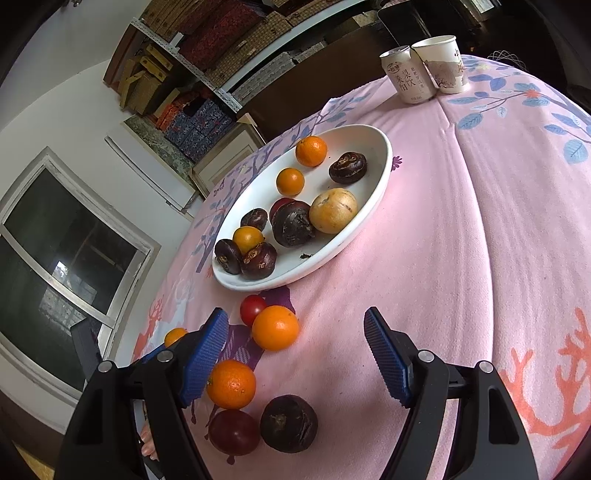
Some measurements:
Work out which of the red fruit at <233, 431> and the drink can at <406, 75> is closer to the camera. That would be the red fruit.
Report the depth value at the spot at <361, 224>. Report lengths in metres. It's about 0.160 m away.
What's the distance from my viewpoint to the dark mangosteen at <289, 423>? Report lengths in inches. That's 4.4 in.
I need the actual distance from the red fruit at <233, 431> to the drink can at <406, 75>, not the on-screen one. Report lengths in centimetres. I get 44.0 cm.
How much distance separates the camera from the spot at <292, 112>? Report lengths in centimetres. Around 101.1 cm.
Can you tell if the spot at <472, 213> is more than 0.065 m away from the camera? yep
